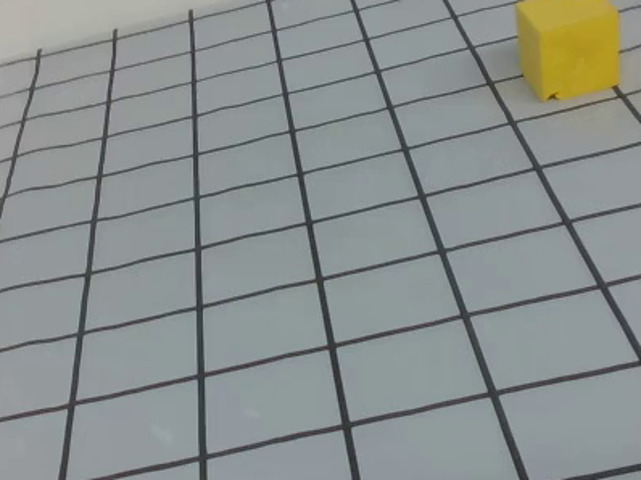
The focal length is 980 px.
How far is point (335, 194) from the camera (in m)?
0.44
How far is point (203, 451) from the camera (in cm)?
33.7
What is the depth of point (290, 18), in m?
0.61
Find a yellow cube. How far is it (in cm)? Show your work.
Position in the image: (567, 26)
Edges: (519, 45), (618, 37)
Size in pixels = √((618 - 519)² + (45 - 37)²) = 99 px
Actual size ≈ 4.5 cm
Depth = focal length × actual size / size in pixels = 980 × 4.5 / 99 = 44.5 cm
